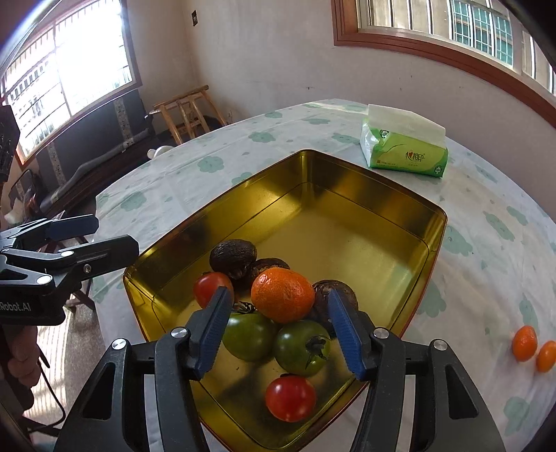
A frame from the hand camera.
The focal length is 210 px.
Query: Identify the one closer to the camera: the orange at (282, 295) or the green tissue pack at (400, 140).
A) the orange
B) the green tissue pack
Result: A) the orange
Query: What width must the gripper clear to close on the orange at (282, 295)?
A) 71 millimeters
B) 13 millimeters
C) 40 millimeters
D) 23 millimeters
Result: C) 40 millimeters
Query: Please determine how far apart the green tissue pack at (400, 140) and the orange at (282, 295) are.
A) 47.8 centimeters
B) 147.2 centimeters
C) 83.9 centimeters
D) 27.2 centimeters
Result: D) 27.2 centimeters
